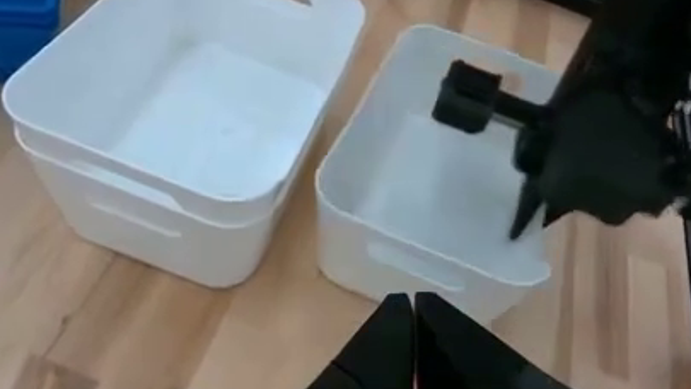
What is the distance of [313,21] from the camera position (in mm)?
398

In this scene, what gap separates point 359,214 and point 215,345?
5.40 inches

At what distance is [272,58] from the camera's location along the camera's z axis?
0.442m

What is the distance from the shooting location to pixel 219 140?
401 millimetres

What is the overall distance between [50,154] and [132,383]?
12.7cm

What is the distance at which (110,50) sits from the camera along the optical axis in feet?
1.132

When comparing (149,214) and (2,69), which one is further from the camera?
(2,69)

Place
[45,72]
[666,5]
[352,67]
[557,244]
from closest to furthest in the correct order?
[666,5]
[45,72]
[557,244]
[352,67]

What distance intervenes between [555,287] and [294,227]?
0.645 ft

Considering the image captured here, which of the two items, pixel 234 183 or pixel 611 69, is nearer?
pixel 611 69

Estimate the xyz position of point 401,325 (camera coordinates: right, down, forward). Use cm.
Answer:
(0.9, 2.1, 8.8)

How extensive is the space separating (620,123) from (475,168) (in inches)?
7.42

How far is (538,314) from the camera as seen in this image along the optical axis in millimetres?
382

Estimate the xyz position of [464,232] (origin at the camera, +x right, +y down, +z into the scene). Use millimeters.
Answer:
(89, 29, 408)

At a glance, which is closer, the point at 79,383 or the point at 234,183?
the point at 79,383

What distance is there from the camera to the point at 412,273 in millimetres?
310

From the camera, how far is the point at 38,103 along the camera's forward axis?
0.290 metres

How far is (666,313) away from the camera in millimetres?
409

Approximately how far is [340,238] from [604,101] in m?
0.155

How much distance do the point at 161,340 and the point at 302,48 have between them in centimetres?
23.4

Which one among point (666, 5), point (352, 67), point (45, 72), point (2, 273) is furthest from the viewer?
point (352, 67)

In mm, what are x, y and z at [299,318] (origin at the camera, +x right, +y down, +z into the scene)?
(-28, 77, 341)

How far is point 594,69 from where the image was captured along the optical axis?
0.277 meters
